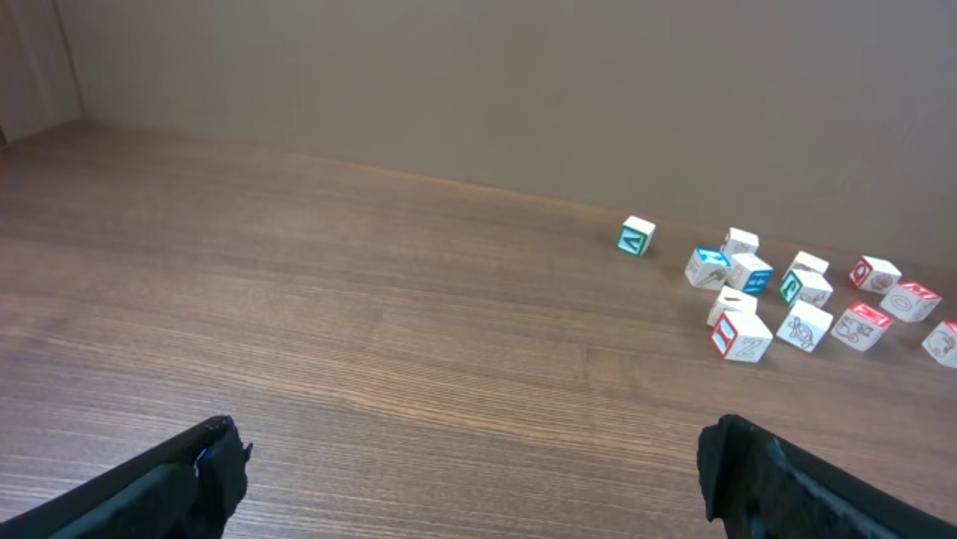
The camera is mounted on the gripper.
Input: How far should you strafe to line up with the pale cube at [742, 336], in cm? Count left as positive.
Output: -21.1
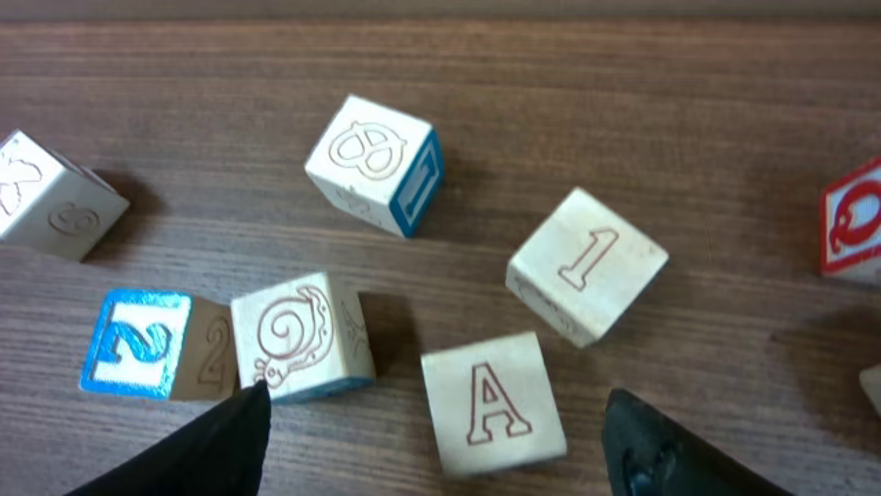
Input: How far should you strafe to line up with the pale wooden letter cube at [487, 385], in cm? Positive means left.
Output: -1.3
